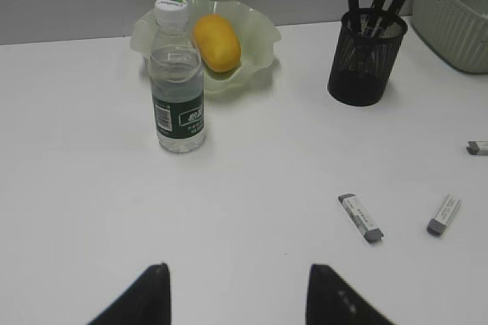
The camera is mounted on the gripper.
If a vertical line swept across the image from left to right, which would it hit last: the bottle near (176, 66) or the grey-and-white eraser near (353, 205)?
The grey-and-white eraser
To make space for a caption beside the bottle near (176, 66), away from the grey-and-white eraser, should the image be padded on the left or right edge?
Left
